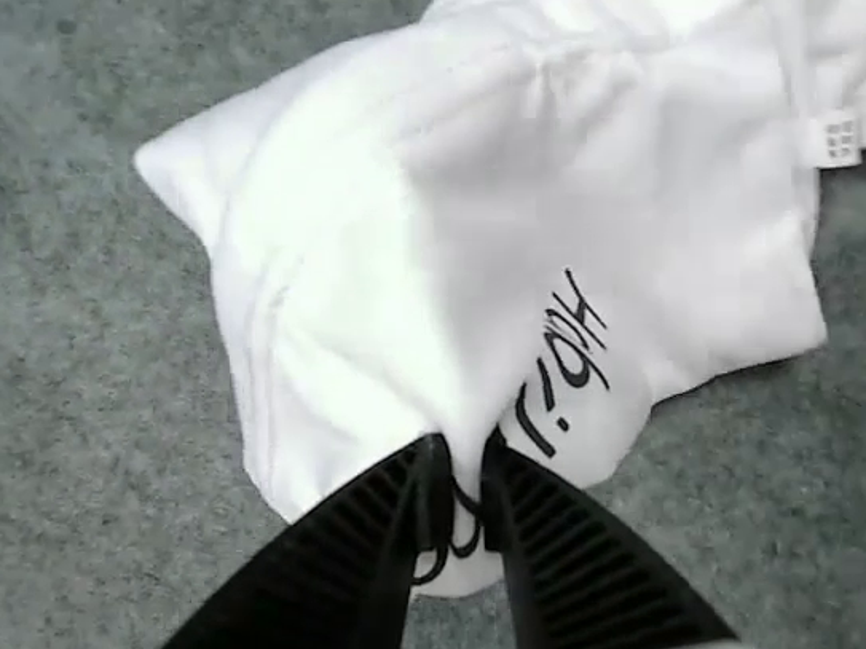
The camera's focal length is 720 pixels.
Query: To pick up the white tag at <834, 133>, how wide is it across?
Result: That'd be about 0.5 inches.
